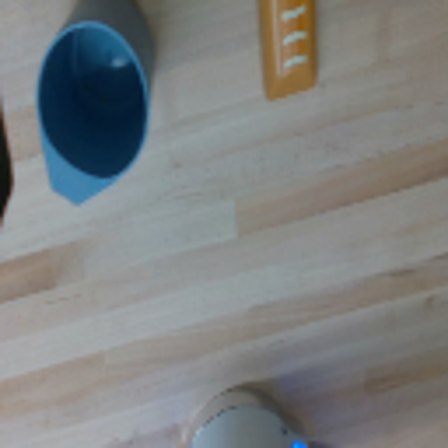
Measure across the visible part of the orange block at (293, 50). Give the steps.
Physical size ≈ 4.8 cm
Endpoints: (264, 50), (316, 50)
Size in the image = 316 - 264 = 52 px
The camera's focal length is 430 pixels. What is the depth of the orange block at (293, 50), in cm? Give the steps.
Distance from the camera = focal length * physical size / size in the image = 430 * 4.8 / 52 = 39.7 cm
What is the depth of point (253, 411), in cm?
51.6
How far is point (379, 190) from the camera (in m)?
0.47
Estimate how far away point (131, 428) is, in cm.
54.4
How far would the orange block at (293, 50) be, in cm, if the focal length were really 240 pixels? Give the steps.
Distance from the camera = focal length * physical size / size in the image = 240 * 4.8 / 52 = 22.2 cm
